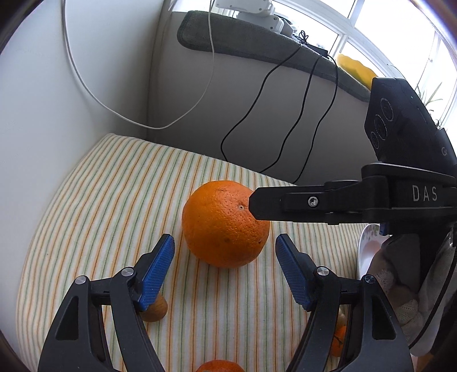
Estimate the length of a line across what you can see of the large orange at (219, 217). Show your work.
Physical size: about 6.7 cm
Endpoints: (201, 186), (245, 263)
Size in the image = sqrt((245 - 201)^2 + (263 - 186)^2) = 89 px
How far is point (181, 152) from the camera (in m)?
0.220
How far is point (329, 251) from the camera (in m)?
0.189
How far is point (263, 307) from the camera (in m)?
0.131
